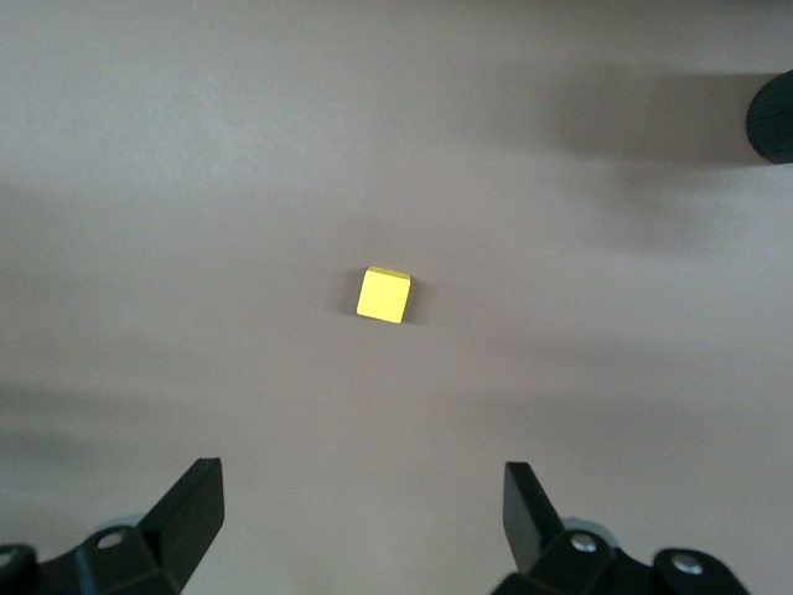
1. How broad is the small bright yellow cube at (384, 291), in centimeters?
5.0 cm.
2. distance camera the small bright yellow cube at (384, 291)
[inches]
20.4 in.
